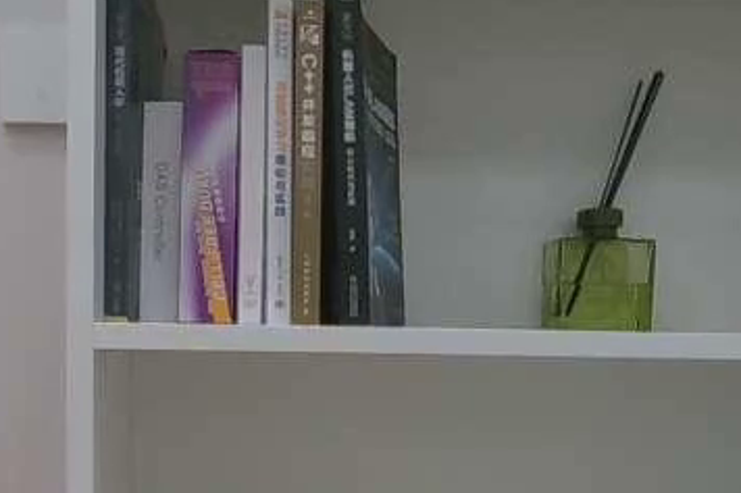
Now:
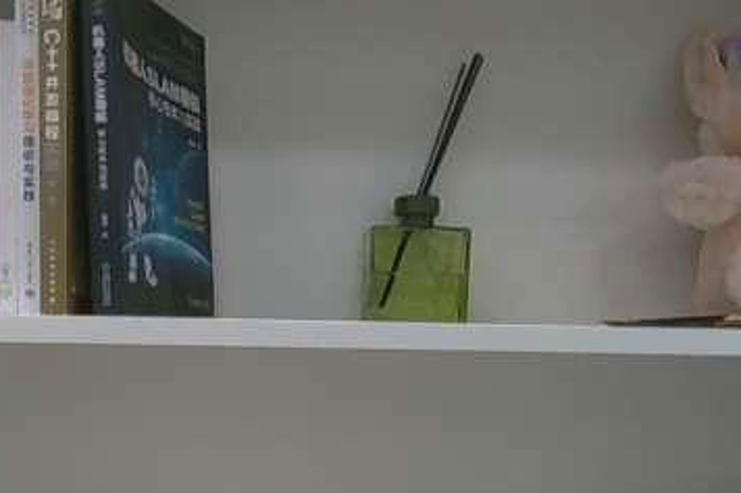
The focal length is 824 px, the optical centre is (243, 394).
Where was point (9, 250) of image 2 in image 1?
[257, 263]
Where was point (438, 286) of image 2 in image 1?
[619, 296]
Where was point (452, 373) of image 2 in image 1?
[626, 379]
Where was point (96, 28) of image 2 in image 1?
[346, 52]
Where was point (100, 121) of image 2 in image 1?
[349, 141]
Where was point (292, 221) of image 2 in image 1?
[476, 233]
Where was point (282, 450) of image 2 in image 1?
[462, 454]
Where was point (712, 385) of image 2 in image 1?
out of view
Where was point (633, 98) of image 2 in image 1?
out of view
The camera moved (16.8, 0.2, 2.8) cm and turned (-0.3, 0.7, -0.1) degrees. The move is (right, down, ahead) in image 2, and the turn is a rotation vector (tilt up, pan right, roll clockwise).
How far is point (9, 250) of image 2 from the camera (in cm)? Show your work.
In image 1: (257, 263)
Lens distortion: small
Without the rotation = (257, 263) rotated by (0.3, -0.7, 0.1) degrees = (247, 259)
Disparity in x = 247 - 9 = 238 px
Pixels from centre = 247 - 243 = 4 px
Depth = (focal length × move right - pixels from centre × move ahead) / disparity = (824 × 16.8 - 4 × 2.8) / 238 = (13843.2 - 11.2) / 238 = 13832 / 238 = 58.1 cm
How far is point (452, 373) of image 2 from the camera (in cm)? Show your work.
In image 1: (626, 379)
Lens distortion: small
Without the rotation = (626, 379) rotated by (0.3, -0.7, 0.1) degrees = (614, 375)
Disparity in x = 614 - 452 = 162 px
Pixels from centre = 614 - 243 = 371 px
Depth = (focal length × move right - pixels from centre × move ahead) / disparity = (824 × 16.8 - 371 × 2.8) / 162 = (13843.2 - 1038.8) / 162 = 12804.4 / 162 = 79.0 cm
